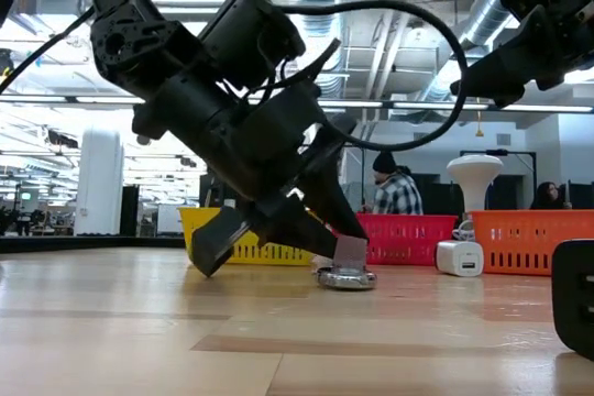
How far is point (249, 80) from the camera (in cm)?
28.9
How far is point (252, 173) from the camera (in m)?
0.26
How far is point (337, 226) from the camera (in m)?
0.30
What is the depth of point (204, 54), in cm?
29.1
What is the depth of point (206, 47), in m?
0.28
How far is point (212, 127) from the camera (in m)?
0.28
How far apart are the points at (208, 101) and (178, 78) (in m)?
0.03
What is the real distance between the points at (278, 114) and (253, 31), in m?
0.09
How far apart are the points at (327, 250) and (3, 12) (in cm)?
43.2
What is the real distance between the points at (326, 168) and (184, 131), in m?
0.12
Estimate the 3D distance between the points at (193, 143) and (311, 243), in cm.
12.3
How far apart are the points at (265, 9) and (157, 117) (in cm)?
12.1
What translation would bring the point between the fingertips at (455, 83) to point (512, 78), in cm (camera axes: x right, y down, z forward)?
4.1, 0.5, -2.7
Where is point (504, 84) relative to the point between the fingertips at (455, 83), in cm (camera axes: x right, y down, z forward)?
5.7, -0.5, 2.0
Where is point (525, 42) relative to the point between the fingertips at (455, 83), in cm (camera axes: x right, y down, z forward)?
5.1, -2.7, -3.0
